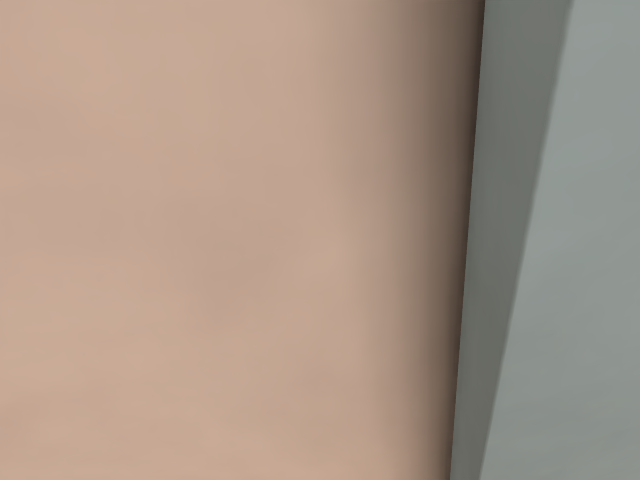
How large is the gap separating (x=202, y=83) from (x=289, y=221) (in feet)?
0.328

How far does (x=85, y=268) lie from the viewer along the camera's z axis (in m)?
0.257

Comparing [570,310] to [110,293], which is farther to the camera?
[110,293]

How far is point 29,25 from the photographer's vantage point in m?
0.175

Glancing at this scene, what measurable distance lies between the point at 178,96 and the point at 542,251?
0.208 meters

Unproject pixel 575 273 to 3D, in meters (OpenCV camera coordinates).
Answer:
(0.140, 0.018, 0.204)

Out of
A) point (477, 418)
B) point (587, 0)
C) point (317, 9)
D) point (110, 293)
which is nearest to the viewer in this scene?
point (587, 0)

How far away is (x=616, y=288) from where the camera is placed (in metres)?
0.216

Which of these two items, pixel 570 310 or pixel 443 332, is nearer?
pixel 570 310

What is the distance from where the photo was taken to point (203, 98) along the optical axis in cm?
20.3

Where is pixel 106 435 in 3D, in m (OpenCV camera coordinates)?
(-0.217, 0.198, 0.378)

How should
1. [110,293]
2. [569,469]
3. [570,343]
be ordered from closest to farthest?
[570,343] → [110,293] → [569,469]

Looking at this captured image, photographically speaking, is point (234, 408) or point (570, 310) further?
point (234, 408)

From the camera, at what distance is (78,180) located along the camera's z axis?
8.69 inches

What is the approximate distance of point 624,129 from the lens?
0.155m

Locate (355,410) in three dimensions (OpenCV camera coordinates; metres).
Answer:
(0.039, 0.188, 0.410)

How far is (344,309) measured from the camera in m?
0.314

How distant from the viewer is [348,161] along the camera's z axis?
23.5 cm

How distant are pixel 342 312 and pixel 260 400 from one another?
142mm

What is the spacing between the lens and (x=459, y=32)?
0.655 ft

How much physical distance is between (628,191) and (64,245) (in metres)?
0.322

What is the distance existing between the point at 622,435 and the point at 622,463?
74 millimetres

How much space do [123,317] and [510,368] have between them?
28.4 cm
